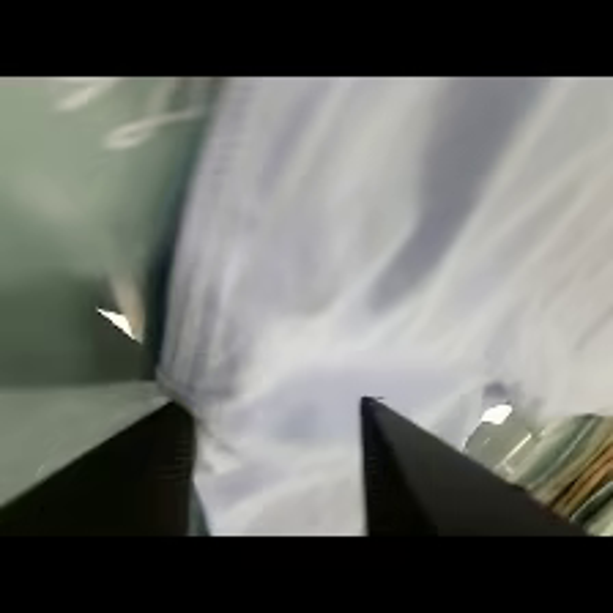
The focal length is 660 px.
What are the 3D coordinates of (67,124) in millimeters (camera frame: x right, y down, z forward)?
(-37, -32, 110)

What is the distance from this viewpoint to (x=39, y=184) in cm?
11.4

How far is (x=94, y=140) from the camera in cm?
11.5

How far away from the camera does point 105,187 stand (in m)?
0.121

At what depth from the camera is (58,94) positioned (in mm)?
106

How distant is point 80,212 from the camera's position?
12.1cm

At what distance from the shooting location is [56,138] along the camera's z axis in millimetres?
110

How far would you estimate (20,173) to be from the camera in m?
0.111

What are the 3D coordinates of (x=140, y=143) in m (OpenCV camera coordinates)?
(-0.026, -0.032, 0.120)

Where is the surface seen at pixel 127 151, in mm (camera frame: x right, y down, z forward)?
(-29, -30, 119)

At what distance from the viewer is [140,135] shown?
119 millimetres

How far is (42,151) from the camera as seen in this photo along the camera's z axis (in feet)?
0.362
